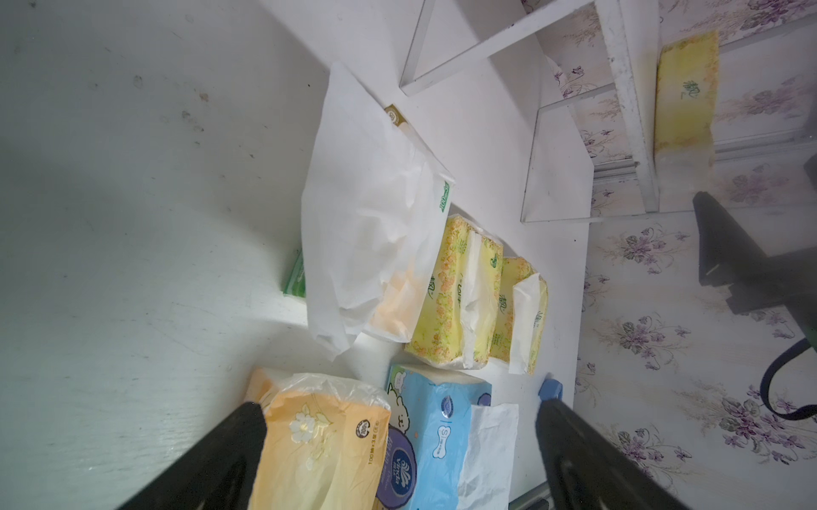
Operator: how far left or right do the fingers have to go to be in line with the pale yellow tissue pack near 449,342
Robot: That's 1.5 inches to the right.
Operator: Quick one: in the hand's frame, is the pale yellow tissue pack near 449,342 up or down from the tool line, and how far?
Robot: You'd move 3.4 inches down.
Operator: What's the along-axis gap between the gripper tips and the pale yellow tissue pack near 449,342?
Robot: Close to 4.8 inches.
